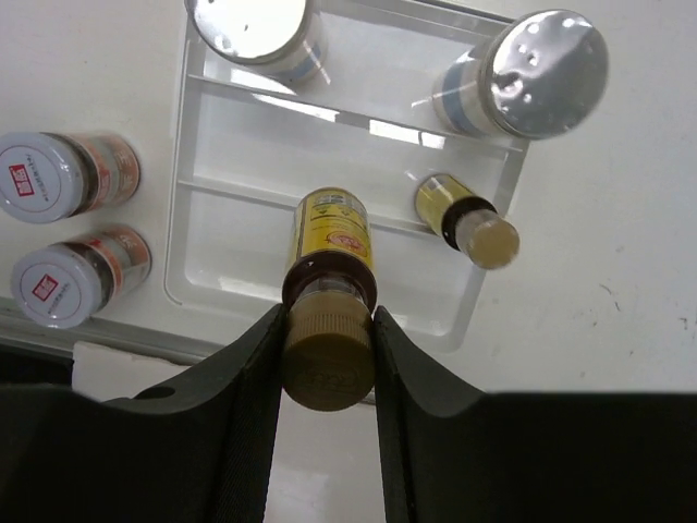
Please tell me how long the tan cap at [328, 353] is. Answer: 0.037 m
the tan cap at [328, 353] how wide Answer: 0.025 m
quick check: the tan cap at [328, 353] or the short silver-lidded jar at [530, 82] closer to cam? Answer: The tan cap
